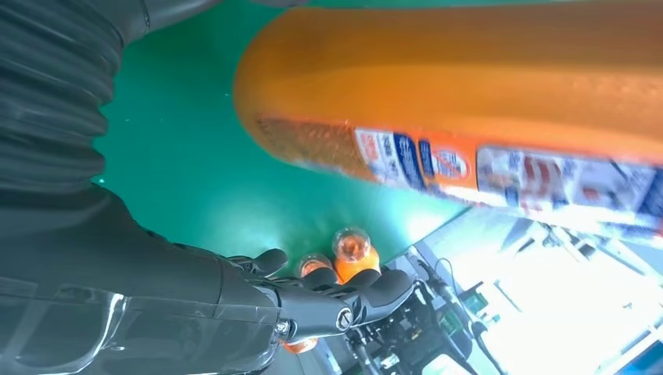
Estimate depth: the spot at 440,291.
It's 167.0cm away.

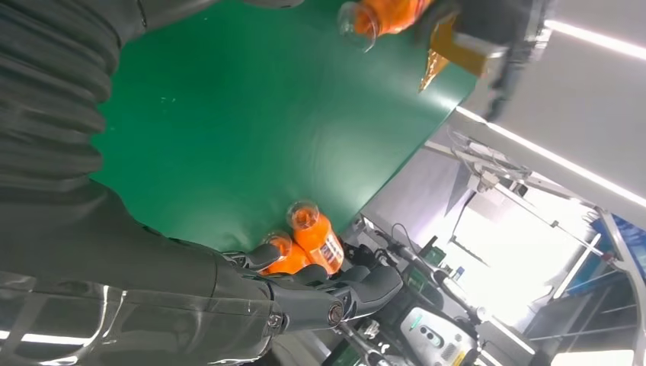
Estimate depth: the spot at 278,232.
It's 60.8cm away.

